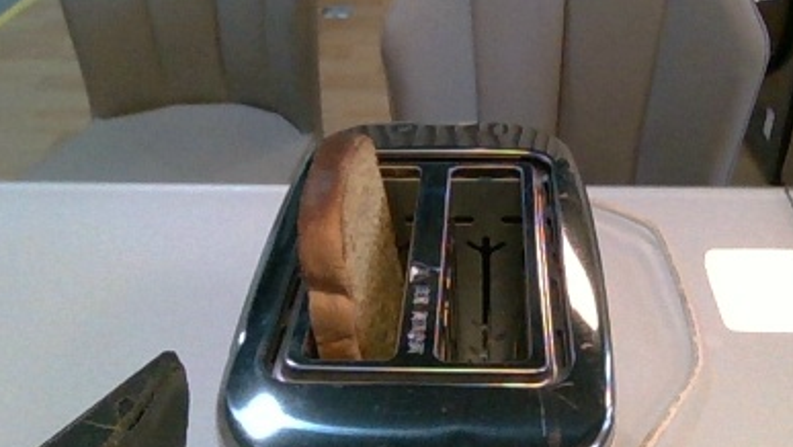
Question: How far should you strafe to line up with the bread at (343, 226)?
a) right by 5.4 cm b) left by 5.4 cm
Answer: b) left by 5.4 cm

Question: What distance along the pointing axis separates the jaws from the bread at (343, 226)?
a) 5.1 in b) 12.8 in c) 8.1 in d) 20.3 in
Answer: c) 8.1 in

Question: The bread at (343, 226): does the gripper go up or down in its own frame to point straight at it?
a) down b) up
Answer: a) down

